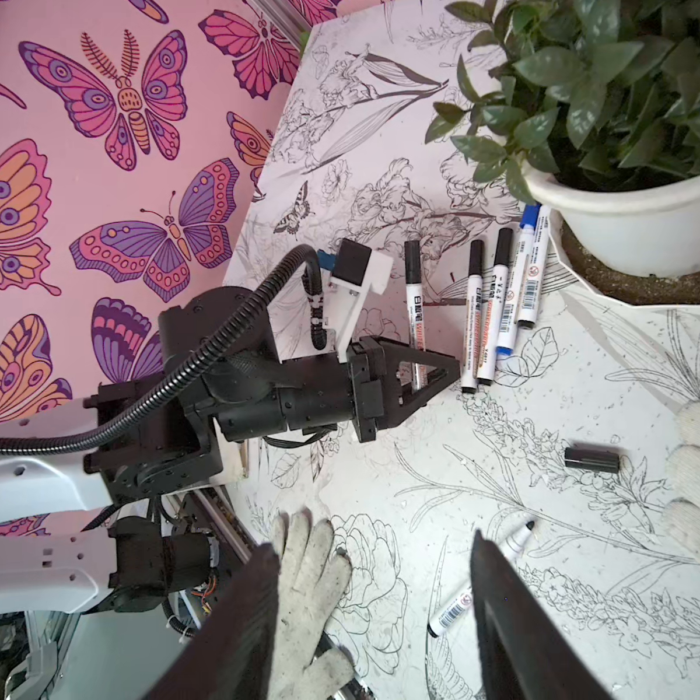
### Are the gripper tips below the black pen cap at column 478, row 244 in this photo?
Yes

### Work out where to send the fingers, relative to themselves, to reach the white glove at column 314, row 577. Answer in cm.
5.8 to the left, 31.3 down, 20.9 forward

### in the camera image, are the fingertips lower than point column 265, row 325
Yes

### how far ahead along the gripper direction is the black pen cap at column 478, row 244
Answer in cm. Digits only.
31.3

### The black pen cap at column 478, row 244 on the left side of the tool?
No

